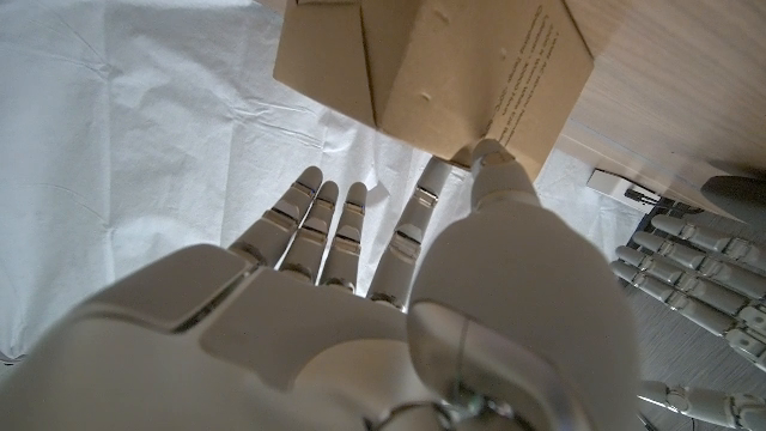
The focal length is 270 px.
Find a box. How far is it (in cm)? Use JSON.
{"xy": [450, 72], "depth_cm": 10.5}
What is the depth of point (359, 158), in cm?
59.3
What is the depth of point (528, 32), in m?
0.113
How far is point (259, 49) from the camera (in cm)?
49.3
